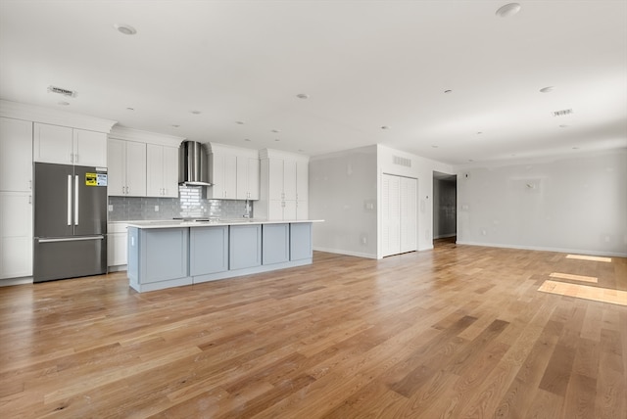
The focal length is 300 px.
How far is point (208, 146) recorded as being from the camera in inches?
284

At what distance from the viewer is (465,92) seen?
3.96 metres

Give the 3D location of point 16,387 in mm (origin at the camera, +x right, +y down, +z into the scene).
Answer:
(-1902, 1137, 1919)

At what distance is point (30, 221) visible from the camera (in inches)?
182

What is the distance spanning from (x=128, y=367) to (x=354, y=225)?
5.95 metres

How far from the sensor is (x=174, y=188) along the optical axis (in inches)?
256

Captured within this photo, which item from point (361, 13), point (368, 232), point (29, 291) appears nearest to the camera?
point (361, 13)

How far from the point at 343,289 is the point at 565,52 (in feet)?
12.0

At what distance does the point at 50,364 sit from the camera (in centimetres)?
221

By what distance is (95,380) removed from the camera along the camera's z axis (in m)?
2.00

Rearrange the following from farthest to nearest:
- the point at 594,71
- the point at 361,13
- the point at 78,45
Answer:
the point at 594,71 → the point at 78,45 → the point at 361,13

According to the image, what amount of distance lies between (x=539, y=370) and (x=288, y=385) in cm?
180

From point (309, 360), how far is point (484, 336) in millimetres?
1667

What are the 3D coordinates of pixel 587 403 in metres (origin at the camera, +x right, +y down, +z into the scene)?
(1.63, 1.16, 1.78)

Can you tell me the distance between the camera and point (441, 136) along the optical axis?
6.32 metres

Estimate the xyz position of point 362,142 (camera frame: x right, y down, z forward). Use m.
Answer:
(1.15, -1.55, 6.95)

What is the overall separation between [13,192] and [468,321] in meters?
6.43

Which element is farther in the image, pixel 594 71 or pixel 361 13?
pixel 594 71

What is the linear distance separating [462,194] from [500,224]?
1512 mm

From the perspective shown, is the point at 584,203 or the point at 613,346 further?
the point at 584,203

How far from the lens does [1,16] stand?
2.42 metres

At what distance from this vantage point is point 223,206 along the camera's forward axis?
769 cm
